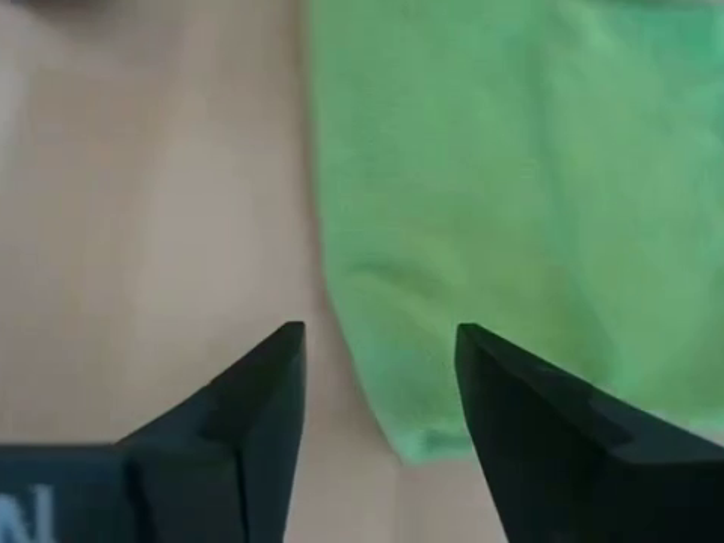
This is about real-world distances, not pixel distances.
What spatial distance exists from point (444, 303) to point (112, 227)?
4.64 inches

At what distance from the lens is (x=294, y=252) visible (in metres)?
0.169

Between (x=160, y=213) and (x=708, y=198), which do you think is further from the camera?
(x=708, y=198)

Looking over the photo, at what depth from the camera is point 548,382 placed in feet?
0.262

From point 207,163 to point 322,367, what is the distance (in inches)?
3.13

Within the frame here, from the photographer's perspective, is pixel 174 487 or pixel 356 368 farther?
pixel 356 368

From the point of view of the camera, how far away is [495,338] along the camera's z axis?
3.99 inches

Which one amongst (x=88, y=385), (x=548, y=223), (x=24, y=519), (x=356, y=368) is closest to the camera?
(x=24, y=519)

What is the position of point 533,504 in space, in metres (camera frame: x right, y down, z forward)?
(0.026, 0.036, 0.077)

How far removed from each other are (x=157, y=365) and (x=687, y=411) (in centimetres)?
20.9

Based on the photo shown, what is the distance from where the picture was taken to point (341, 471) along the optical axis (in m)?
0.161

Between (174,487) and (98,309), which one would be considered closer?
(174,487)

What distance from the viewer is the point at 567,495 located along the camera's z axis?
68mm

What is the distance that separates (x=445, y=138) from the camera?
19.9cm

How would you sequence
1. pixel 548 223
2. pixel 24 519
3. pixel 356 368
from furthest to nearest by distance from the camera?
1. pixel 548 223
2. pixel 356 368
3. pixel 24 519

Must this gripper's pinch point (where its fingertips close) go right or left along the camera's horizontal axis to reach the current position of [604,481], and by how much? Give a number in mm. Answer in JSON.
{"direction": "right", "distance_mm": 27}

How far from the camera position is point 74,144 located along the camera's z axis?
0.493ft

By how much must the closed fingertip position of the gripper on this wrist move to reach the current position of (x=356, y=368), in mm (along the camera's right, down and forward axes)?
(-5, 14, 59)

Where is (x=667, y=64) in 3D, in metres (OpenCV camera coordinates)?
(0.150, -0.102, 0.251)

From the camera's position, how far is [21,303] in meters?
0.137

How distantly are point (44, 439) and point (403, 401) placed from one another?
0.367 feet

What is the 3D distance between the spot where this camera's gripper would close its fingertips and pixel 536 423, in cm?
4.2

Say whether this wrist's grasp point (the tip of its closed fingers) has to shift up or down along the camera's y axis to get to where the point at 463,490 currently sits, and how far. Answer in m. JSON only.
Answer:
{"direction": "down", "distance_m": 0.058}

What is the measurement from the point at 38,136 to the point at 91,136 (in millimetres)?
15

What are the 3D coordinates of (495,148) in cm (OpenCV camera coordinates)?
(5.5, -5.1, 20.7)

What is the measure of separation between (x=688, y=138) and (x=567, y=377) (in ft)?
0.731

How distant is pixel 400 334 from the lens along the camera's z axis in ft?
0.579
